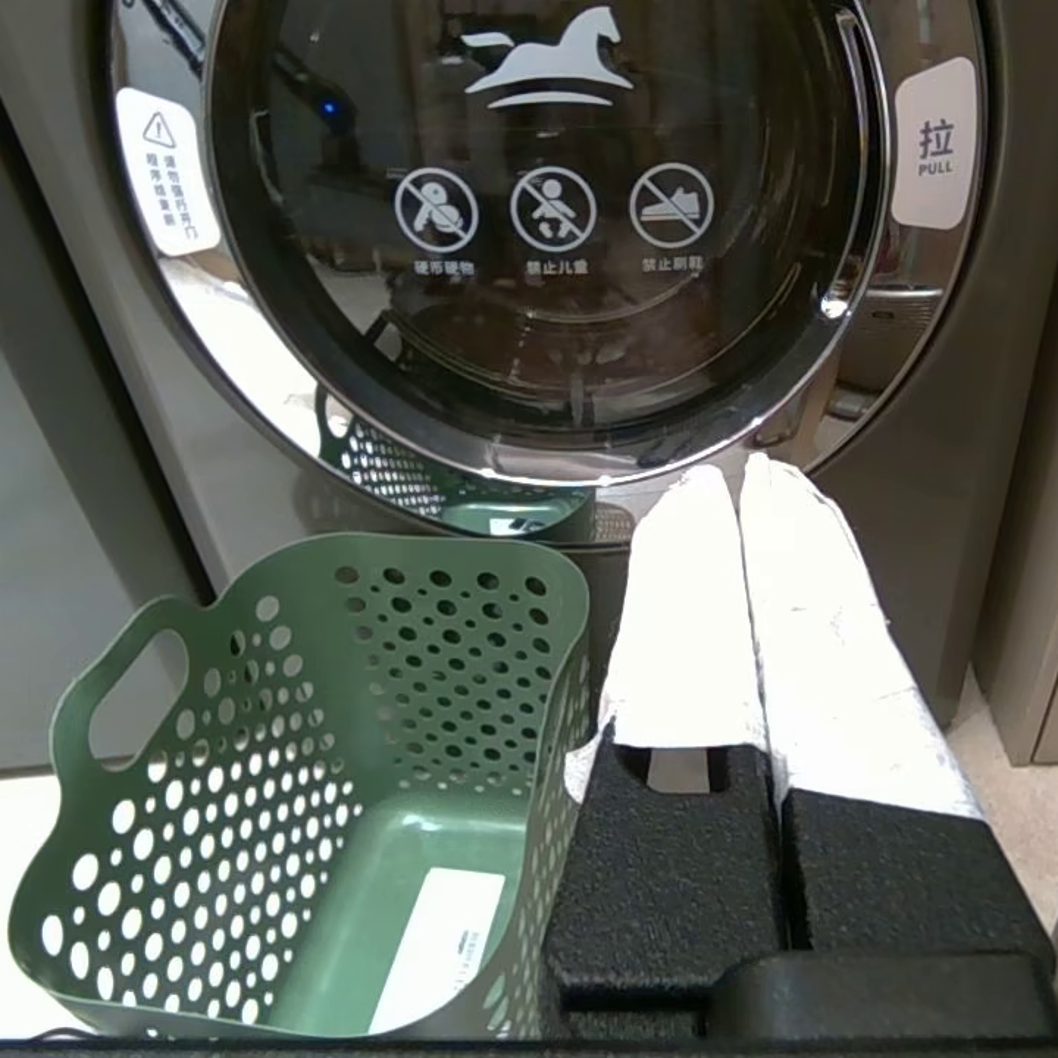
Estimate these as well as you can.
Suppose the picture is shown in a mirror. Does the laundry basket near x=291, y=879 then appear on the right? yes
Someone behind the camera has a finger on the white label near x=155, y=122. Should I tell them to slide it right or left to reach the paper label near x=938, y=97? right
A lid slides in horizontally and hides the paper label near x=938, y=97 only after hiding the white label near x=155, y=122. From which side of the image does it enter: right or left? left
